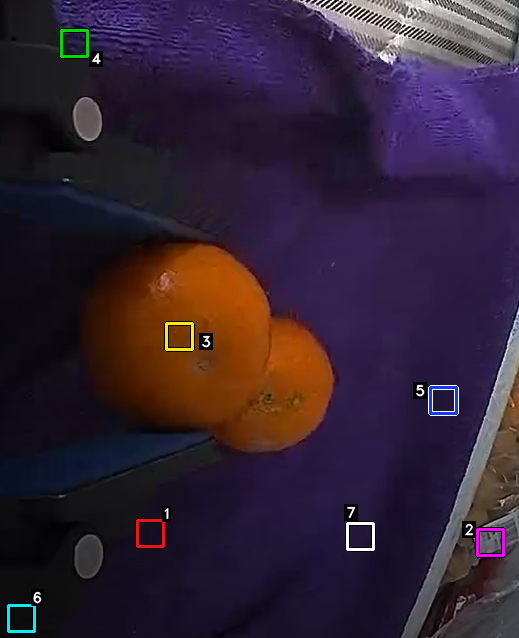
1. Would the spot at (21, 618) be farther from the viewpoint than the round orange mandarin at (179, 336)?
no
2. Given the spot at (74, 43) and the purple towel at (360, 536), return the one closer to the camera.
the spot at (74, 43)
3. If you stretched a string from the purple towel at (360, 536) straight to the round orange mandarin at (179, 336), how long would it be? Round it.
19 centimeters
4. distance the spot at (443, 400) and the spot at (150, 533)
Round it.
13 centimeters
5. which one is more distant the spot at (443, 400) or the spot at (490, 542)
the spot at (490, 542)
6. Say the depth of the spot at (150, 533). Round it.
19 centimeters
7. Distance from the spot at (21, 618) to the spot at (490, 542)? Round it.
31 centimeters
